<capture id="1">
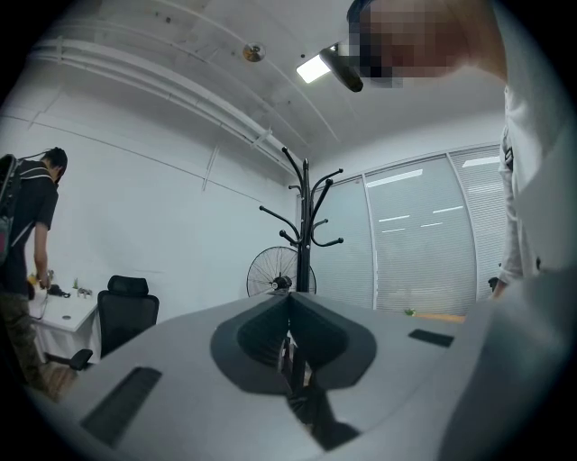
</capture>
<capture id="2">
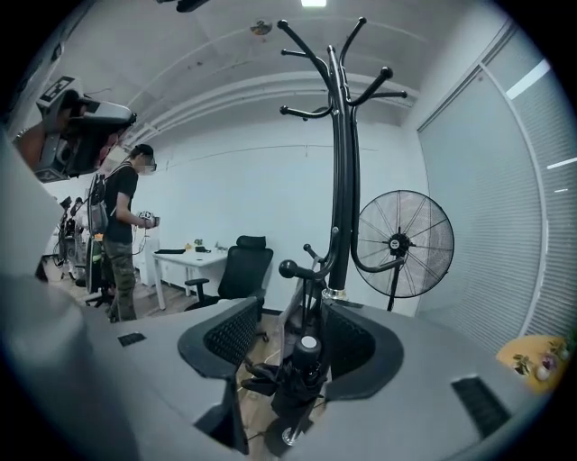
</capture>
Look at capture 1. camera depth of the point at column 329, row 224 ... 1.74 metres
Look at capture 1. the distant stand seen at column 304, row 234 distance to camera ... 0.49 metres
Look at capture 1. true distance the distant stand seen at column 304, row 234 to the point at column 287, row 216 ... 1.80 metres
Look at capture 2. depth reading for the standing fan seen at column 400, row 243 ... 0.81 metres
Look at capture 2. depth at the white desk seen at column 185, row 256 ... 1.26 metres
